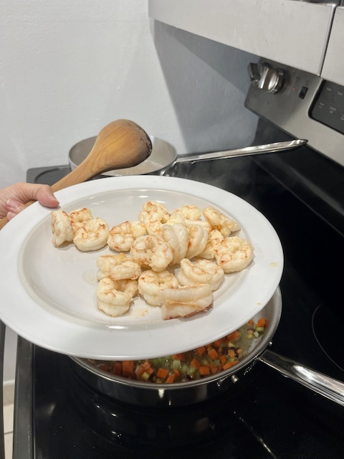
1. Can you tell how far the metal pot rim seen at (210, 379) is from the camera?
20.0 in.
2. How far back from the lens is the pile of shrimp seen at (158, 255)?
21.7 in.
3. If you measured from the camera, how much farther would the small saucepan seen at (170, 155) be than the golden seared shrimp seen at (185, 300)?
14.8 in.
4. What is the depth value of the saucepan handle seen at (242, 151)?
31.9 in.
5. I'd like the distance from the camera to pixel (220, 131).
40.0 in.
6. I'm trying to figure out if pixel (72, 380) or pixel (137, 333) is closer to the camera. Which?
Pixel (137, 333).
7. Distance from the pile of shrimp seen at (158, 255) to the small saucepan seen at (170, 155)?
14.1 in.
